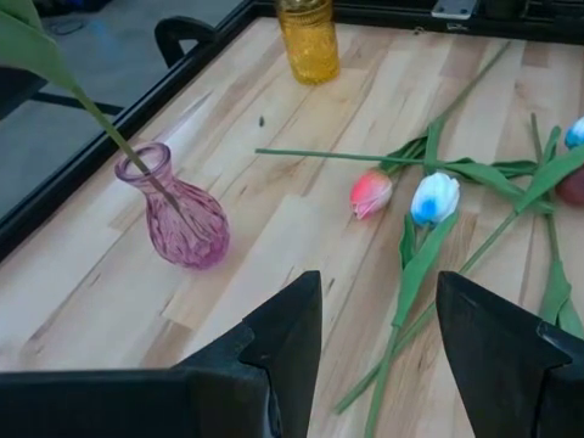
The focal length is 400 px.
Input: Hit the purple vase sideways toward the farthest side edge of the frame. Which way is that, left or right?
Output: Right
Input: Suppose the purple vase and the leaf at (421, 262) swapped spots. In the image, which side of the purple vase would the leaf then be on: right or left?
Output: Left
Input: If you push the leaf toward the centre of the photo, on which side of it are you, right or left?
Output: Right
